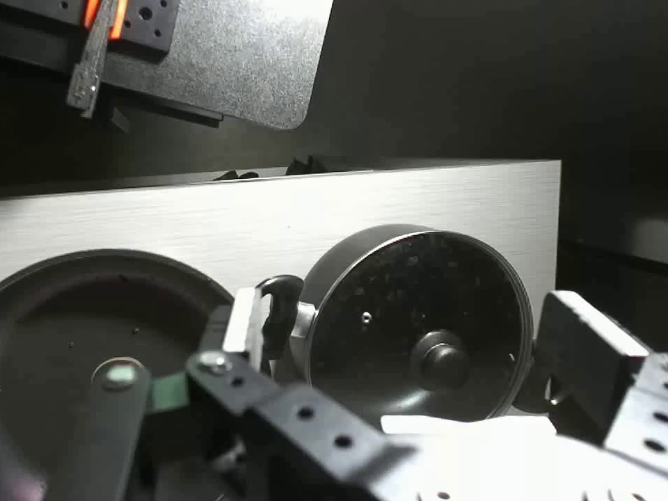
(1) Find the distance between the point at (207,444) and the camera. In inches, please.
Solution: About 4.4 in from the camera.
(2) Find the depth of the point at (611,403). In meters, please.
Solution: It's roughly 0.131 m from the lens.
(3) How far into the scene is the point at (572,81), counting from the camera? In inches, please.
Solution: That's 62.5 in.
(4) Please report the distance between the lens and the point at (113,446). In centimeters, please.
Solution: I'd say 8.3 cm.
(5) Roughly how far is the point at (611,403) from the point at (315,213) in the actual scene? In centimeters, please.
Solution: Somewhere around 46.5 cm.
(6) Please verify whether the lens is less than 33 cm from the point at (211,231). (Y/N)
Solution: N
